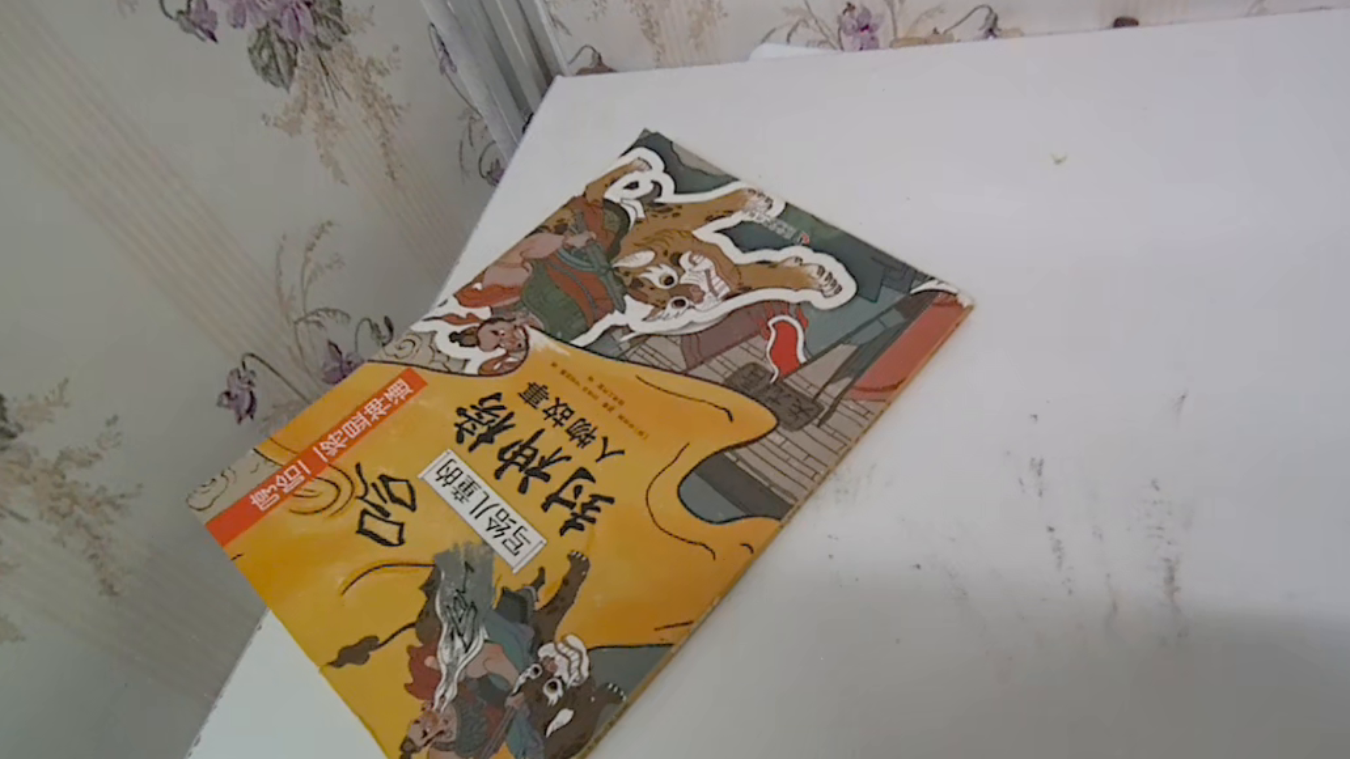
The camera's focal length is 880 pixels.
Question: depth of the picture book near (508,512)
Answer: 0.296 m

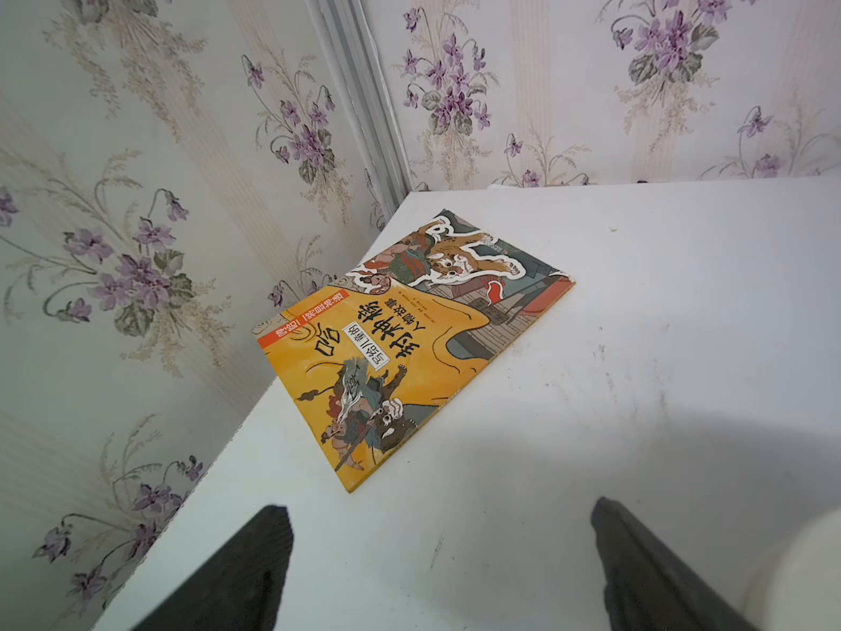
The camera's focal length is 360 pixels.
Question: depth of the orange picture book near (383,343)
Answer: 0.295 m

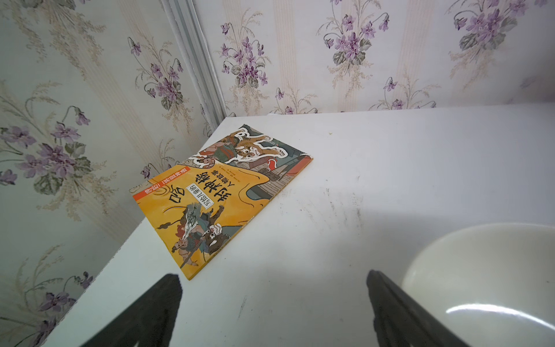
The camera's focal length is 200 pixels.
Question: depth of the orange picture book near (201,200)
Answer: 0.275 m

